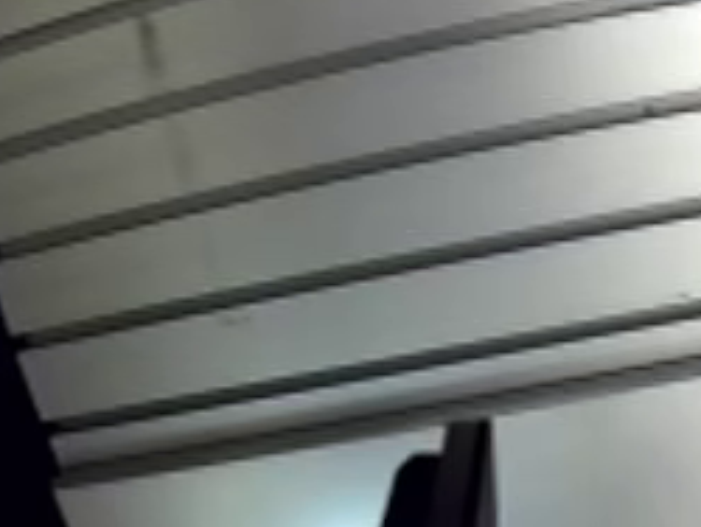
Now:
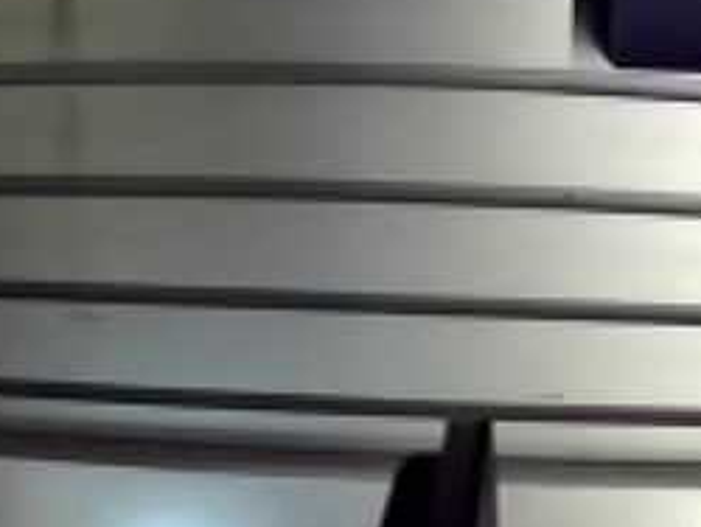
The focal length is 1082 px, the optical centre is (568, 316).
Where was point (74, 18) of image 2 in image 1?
[160, 53]
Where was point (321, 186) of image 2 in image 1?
[420, 150]
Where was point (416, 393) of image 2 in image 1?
[550, 321]
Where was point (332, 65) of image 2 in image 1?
[404, 39]
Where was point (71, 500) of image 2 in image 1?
[249, 497]
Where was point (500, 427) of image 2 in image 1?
[634, 336]
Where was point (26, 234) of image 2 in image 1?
[160, 258]
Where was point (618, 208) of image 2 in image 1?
[693, 107]
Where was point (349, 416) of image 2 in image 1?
[492, 357]
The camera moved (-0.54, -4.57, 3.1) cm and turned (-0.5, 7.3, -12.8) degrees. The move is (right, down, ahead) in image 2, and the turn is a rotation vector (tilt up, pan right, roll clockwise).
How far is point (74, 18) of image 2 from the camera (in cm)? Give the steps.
Same point in image 1: (160, 53)
Lens distortion: too large to triangulate
Depth by eye ≈ 41.1 cm
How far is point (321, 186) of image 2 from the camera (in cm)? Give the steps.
Same point in image 1: (420, 150)
Lens distortion: small
Without the rotation = (420, 150) rotated by (0.5, -7.3, 12.8) degrees = (320, 91)
Disparity in y = 91 - 186 = -95 px
Pixels from centre = 91 - 316 = -225 px
Depth = (focal length * move down - pixels from centre * move ahead) / disparity = (1082 * (-4.57) - (-225) * 3.1) / (-95) = (-4944.74 - (-697.5)) / (-95) = -4247.24 / (-95) = 44.7 cm
